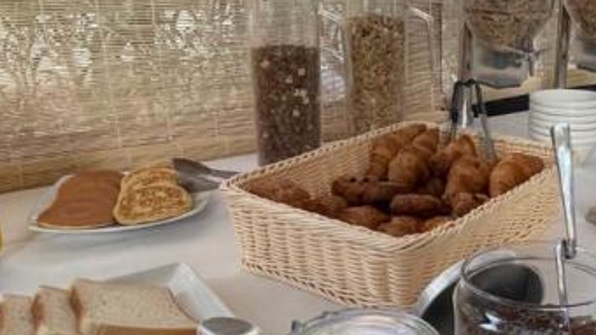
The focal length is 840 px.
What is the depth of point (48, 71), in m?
0.815
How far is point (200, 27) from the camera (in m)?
0.898
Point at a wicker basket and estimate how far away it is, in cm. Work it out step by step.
Location: (367, 249)
Endpoints: (237, 235), (556, 214)
Size in pixels = √((556 - 237)² + (235 - 214)²) = 320 px
Physical size ≈ 22.9 cm
Depth = focal length × physical size / size in pixels = 840 × 22.9 / 320 = 60.1 cm
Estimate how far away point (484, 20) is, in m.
0.929
